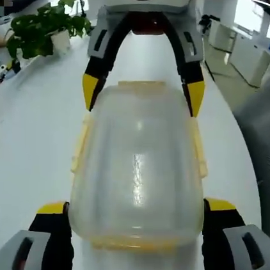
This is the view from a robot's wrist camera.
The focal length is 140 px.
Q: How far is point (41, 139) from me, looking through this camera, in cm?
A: 21.2 centimeters
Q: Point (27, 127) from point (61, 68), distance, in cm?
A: 25.1 centimeters
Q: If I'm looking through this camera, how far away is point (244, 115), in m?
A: 0.212 meters
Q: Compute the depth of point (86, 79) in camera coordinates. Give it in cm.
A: 14.3 centimeters
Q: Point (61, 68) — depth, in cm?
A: 36.9 centimeters
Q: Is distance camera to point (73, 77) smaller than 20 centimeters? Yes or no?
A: no
